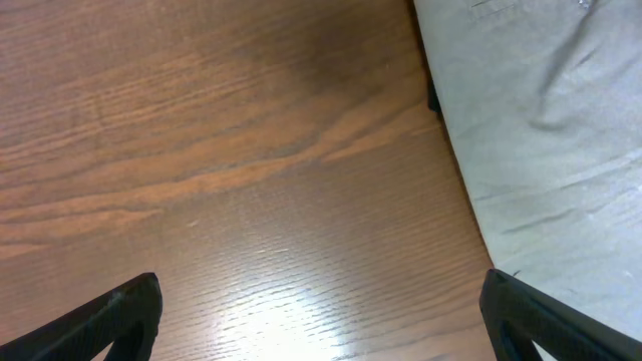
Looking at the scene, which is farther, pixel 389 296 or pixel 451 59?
pixel 389 296

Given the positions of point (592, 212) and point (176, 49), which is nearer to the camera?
point (592, 212)

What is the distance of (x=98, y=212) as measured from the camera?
27.1 centimetres

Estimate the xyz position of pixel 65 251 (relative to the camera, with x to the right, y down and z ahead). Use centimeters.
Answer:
(-21.3, 6.1, 27.1)

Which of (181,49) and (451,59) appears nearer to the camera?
(451,59)

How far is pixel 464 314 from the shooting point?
0.876 feet

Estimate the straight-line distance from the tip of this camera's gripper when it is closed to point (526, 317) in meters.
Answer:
0.052

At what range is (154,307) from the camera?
9.6 cm

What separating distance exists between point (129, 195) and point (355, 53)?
222 mm

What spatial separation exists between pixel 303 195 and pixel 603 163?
0.217 m

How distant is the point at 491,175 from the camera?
0.788ft

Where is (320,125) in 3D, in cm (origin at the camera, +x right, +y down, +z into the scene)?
(0.2, -4.4, 26.9)

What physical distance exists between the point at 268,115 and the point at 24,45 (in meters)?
0.214

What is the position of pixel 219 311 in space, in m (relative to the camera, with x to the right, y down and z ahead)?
(-0.082, 0.110, 0.270)

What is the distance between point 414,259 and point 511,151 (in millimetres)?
110

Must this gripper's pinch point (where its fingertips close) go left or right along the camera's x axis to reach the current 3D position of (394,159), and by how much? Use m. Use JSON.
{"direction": "right", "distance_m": 0.063}

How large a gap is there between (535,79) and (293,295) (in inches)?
9.61

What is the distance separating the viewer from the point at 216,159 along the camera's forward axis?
27.0 centimetres

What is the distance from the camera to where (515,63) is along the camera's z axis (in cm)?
23.0

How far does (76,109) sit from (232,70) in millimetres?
135

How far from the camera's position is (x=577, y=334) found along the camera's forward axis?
0.061 meters

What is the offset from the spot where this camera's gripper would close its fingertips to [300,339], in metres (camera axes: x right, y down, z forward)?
(-0.014, 0.098, 0.175)

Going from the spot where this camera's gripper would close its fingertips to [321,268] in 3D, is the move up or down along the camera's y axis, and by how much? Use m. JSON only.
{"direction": "down", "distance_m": 0.039}

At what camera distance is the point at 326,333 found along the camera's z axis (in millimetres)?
269

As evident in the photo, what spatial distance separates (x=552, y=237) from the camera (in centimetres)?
23.8
